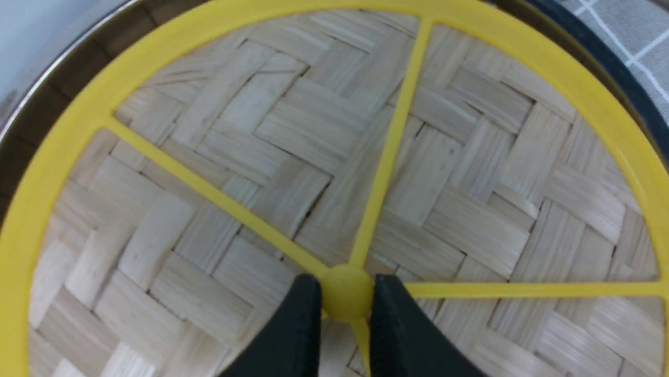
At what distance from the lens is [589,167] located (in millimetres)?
146

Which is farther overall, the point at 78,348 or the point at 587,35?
the point at 587,35

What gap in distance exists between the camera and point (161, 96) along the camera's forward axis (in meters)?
0.156

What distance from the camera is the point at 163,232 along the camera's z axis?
0.453 ft

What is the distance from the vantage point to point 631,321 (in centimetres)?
13.1

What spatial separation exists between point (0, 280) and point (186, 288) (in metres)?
0.055

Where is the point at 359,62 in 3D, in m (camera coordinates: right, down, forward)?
(0.008, -0.044, 0.156)

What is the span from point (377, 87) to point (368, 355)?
0.082 metres

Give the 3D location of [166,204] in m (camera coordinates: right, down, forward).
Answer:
(-0.051, 0.003, 0.141)

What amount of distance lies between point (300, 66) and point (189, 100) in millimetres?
38

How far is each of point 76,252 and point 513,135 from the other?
0.447 ft

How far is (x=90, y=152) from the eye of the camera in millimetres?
149

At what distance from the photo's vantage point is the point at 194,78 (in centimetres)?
15.9

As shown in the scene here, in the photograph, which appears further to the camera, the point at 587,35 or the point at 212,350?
the point at 587,35

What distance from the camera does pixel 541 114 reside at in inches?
5.93

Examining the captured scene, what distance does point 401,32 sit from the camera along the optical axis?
160 mm

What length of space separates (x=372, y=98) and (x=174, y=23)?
0.075 metres

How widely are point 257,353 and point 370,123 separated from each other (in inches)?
3.43

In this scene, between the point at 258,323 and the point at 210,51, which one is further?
the point at 210,51

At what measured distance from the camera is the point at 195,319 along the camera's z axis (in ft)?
0.423

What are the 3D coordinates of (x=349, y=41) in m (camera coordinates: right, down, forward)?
(0.005, -0.052, 0.160)
